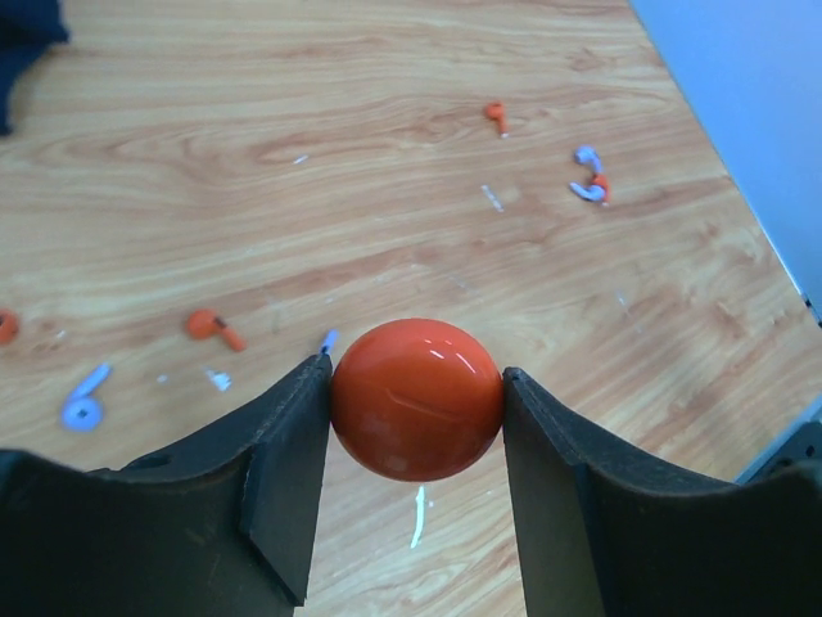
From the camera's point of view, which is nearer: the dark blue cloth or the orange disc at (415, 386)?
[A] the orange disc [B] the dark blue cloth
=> [A]
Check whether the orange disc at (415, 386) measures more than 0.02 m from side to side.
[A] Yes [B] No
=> [A]
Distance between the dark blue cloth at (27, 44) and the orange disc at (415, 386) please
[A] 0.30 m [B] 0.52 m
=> [A]
